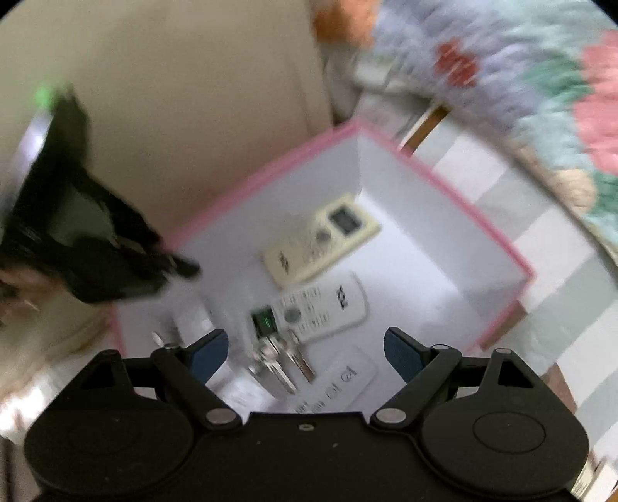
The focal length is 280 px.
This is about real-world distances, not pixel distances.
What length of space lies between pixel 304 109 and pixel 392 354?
0.25 metres

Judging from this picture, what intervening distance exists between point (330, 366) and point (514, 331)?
0.19 metres

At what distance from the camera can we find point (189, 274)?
0.25m

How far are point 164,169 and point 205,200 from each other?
0.07 meters

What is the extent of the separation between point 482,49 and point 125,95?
28.3 centimetres

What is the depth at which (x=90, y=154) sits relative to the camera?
0.614ft

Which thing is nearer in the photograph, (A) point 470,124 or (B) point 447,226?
(B) point 447,226

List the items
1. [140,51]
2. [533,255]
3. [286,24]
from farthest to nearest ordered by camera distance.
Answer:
[533,255] > [286,24] > [140,51]

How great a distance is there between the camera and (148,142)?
21.3 centimetres

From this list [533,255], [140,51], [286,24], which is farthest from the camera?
[533,255]

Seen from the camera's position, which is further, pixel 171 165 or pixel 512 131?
pixel 171 165

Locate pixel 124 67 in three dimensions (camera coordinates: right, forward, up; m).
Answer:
(-0.138, 0.147, 0.153)

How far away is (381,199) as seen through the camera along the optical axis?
11.84 inches

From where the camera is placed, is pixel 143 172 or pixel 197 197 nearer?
pixel 143 172

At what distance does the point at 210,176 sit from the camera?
0.924ft

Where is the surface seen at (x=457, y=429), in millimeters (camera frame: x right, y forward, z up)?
(32, 48, -34)

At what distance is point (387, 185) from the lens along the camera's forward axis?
0.893ft

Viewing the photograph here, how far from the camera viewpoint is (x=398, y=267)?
0.925ft

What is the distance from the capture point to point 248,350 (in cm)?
26.4

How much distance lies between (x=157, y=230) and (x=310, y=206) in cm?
17.8

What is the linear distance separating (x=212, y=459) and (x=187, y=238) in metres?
0.21

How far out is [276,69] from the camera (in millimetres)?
214

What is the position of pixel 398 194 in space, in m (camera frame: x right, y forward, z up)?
(0.090, 0.264, 0.072)
